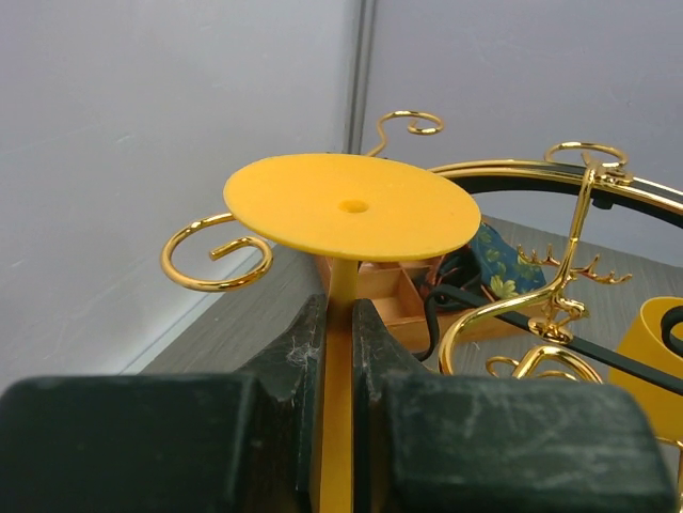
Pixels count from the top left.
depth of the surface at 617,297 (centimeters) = 58.0
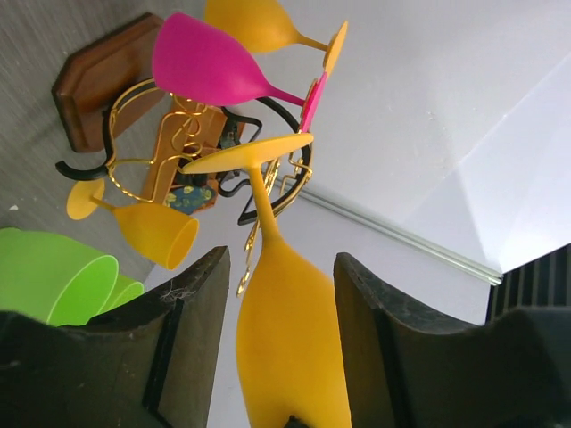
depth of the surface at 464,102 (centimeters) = 66.6
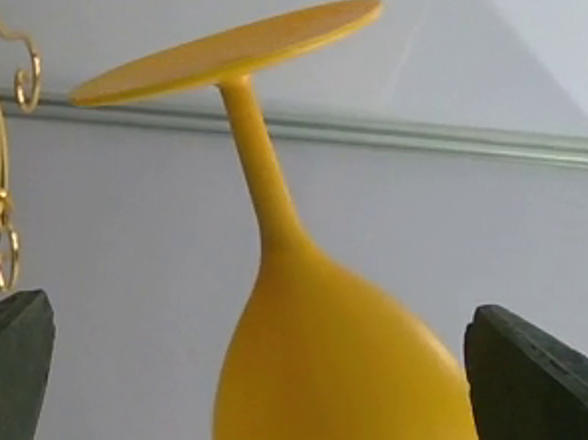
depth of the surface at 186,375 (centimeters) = 92.3
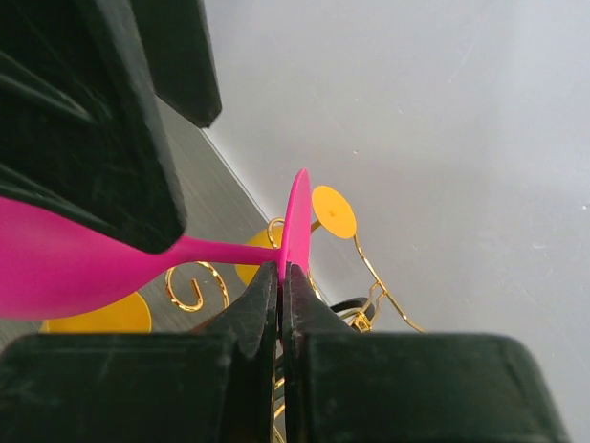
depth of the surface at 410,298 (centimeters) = 70.4
